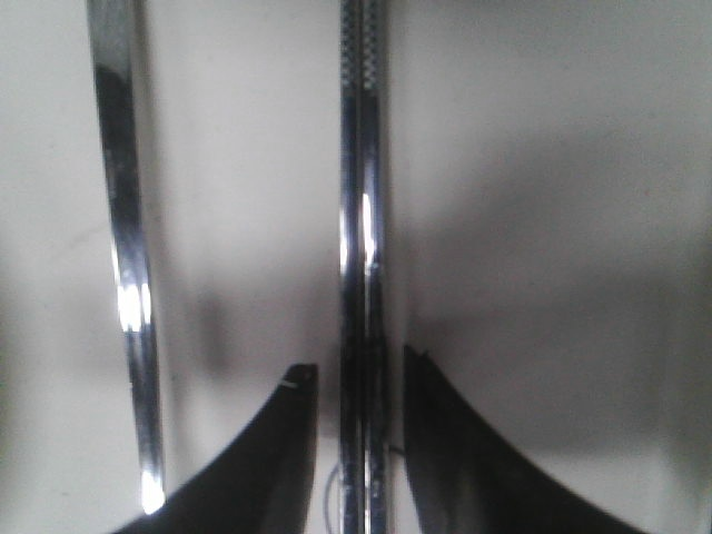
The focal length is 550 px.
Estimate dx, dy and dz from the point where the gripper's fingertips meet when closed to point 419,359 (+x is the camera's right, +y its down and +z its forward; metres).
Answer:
(0.012, -0.008, 0.008)

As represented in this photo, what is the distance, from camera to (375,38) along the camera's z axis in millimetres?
109

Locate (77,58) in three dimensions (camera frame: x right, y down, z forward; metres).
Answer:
(-0.056, -0.040, 0.112)

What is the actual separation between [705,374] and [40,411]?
15.6 centimetres

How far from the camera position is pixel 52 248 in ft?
0.404

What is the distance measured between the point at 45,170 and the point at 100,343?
0.041 m

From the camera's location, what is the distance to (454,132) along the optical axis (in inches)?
4.50

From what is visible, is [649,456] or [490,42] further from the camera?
[649,456]

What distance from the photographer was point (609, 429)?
0.130 m

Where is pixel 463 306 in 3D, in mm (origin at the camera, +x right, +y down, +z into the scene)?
(25, 12, 124)

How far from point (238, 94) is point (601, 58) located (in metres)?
0.073

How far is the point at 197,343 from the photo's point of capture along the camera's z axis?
12.8 cm

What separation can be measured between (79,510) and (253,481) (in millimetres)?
75

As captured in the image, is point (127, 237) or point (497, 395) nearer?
point (497, 395)

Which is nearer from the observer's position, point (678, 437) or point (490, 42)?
point (490, 42)

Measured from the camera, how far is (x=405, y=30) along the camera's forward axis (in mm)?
109

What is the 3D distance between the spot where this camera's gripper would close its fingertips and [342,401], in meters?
0.014

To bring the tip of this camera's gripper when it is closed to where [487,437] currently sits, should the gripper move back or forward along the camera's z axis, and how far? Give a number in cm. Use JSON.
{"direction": "back", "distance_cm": 2.5}

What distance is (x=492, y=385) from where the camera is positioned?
97 mm

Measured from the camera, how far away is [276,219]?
120 mm

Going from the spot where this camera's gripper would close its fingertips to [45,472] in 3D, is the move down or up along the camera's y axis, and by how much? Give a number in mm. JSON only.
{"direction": "down", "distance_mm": 22}

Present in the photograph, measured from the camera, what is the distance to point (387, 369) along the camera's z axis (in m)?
0.128

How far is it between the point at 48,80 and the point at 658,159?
0.416 ft

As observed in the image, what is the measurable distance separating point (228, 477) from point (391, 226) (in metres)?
0.060

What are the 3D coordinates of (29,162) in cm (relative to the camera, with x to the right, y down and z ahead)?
(-6.9, -2.0, 11.8)
